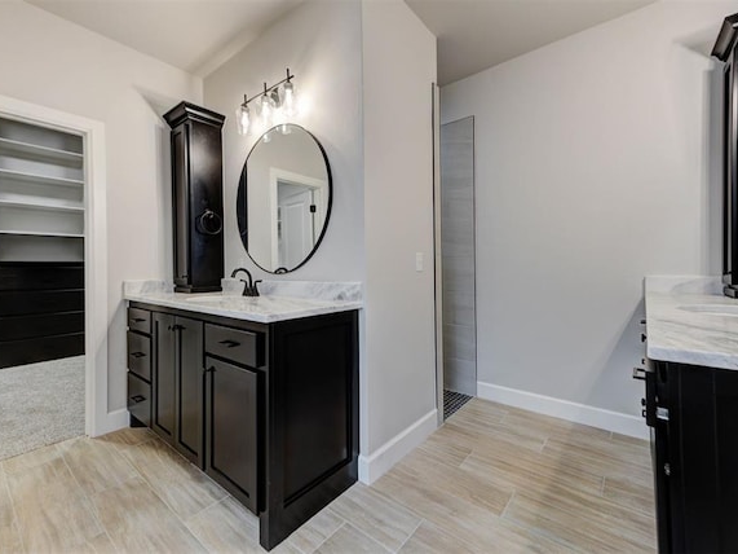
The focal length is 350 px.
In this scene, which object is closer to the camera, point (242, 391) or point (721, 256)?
point (242, 391)

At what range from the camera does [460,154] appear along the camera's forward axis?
9.44ft

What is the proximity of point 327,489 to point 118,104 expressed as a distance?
2733mm

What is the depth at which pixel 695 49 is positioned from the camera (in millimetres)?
1993

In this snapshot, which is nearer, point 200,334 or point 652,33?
point 200,334

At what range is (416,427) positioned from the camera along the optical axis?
2.11 metres

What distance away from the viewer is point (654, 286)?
2.11 meters

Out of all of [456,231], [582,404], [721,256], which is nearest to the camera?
[721,256]

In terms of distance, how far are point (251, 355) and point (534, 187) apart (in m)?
2.24

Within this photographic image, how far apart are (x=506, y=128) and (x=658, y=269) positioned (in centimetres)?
137

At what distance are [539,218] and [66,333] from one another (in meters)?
5.10

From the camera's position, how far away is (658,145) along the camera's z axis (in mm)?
2106

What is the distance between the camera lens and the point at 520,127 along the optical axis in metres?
2.59

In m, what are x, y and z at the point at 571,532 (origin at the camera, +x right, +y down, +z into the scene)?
(0.81, 1.02, 1.43)

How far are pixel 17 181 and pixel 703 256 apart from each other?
6.14m

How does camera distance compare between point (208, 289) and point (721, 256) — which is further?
point (208, 289)

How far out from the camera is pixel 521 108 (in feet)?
8.46

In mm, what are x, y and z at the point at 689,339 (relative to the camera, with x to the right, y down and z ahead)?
(739, 145, 839)

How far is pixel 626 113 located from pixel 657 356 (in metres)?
2.09

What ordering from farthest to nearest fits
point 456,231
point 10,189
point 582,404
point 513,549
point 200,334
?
1. point 10,189
2. point 456,231
3. point 582,404
4. point 200,334
5. point 513,549

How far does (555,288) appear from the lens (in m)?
2.49

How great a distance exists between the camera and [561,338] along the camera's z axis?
247 cm

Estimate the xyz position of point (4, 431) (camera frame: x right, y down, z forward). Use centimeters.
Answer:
(-238, 101, 216)
